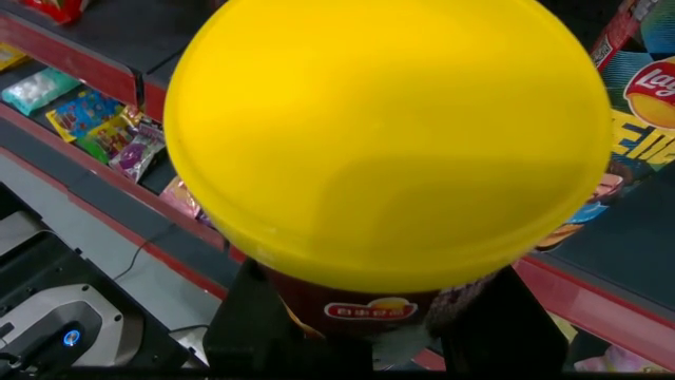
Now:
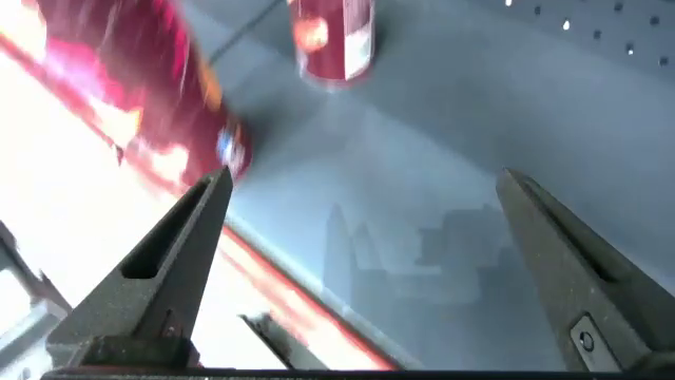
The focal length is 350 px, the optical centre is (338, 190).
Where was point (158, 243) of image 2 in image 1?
on the gripper
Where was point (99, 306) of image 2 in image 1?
on the gripper
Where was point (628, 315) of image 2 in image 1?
on the gripper
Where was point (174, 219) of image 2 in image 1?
on the gripper
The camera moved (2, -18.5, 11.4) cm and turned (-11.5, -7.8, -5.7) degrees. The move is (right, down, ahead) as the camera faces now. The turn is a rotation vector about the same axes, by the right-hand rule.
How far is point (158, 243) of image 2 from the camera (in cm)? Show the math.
Match in image 1: it moves with the camera, so can't triangulate
Estimated depth ≈ 8.8 cm
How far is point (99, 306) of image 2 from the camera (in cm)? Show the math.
Match in image 1: it moves with the camera, so can't triangulate
Estimated depth ≈ 7.1 cm
